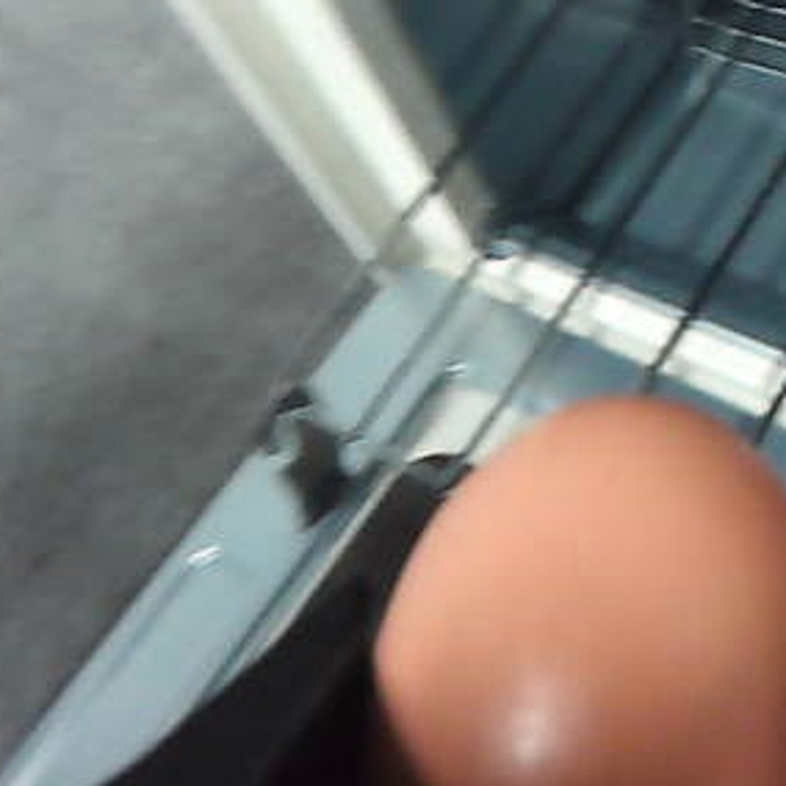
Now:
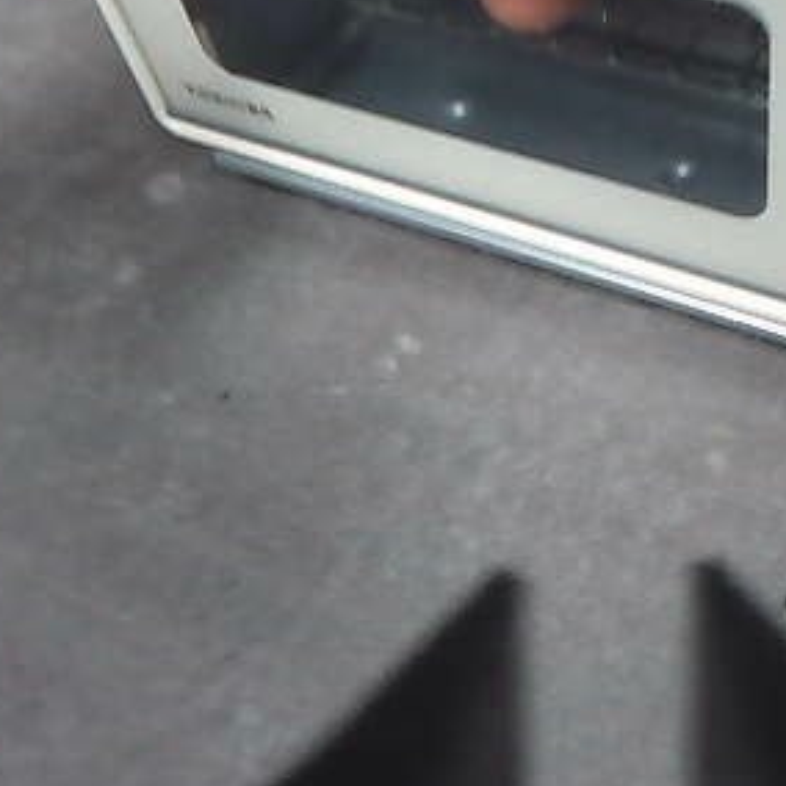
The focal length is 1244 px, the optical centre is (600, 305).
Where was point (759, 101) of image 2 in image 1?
out of view
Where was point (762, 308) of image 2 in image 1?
out of view
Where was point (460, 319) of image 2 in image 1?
out of view
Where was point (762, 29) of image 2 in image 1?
out of view
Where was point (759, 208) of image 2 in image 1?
out of view
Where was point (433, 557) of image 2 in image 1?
out of view
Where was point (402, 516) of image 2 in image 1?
out of view
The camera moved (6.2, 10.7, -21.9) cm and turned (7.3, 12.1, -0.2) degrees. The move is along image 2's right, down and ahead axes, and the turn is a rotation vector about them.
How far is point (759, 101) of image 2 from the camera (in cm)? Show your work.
In image 1: out of view, so can't triangulate
Estimated depth: about 36.4 cm
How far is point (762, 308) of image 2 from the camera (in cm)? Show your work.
In image 1: out of view, so can't triangulate
Estimated depth: about 42.5 cm
